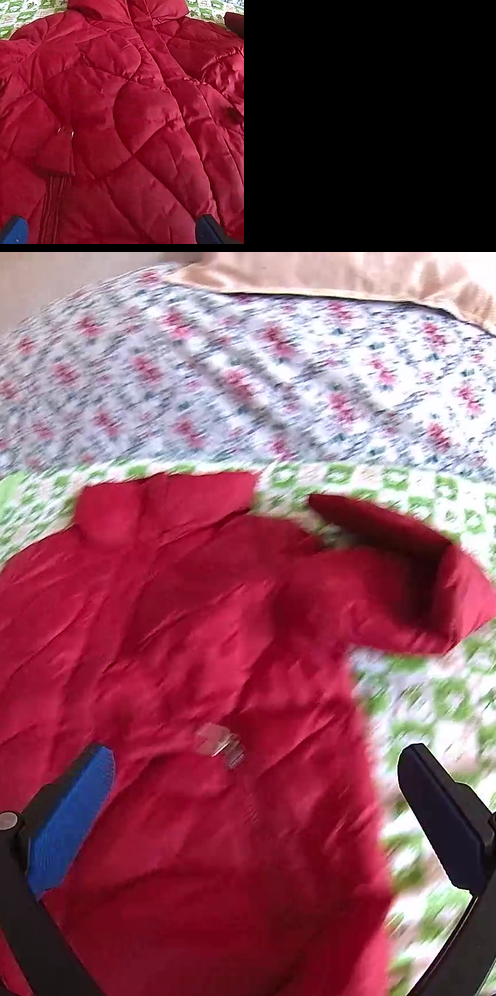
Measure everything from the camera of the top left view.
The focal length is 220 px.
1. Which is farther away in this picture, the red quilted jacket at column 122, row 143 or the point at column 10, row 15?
point at column 10, row 15
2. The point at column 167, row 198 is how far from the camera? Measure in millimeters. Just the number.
196
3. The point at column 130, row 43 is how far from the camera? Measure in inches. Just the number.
13.4
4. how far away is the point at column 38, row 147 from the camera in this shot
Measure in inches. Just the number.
8.4
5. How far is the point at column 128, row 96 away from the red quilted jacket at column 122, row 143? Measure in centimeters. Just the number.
6.6
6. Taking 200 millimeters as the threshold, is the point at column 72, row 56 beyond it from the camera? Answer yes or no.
yes
